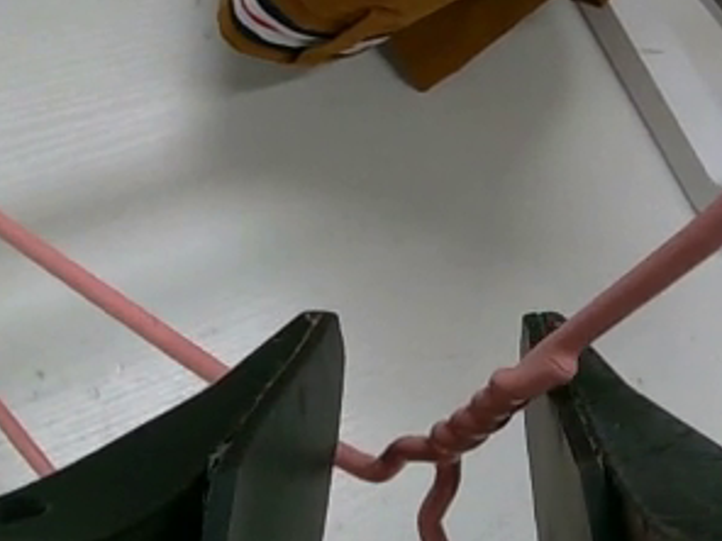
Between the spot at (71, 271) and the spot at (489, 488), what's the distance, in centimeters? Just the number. 16.7
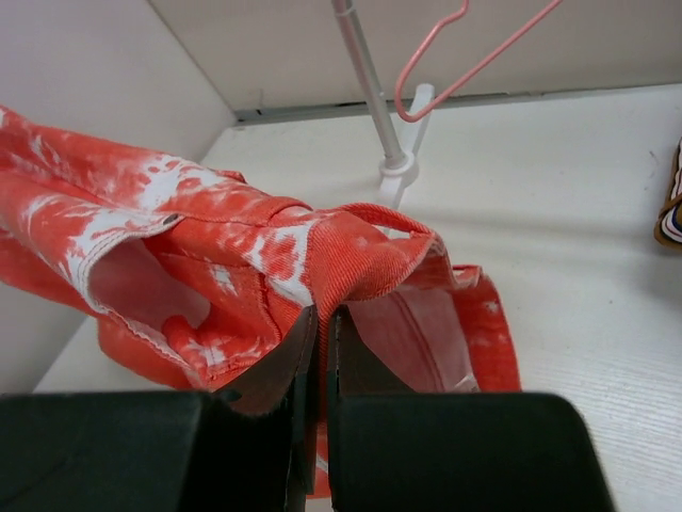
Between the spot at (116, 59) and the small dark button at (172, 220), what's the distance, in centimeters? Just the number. 80.1
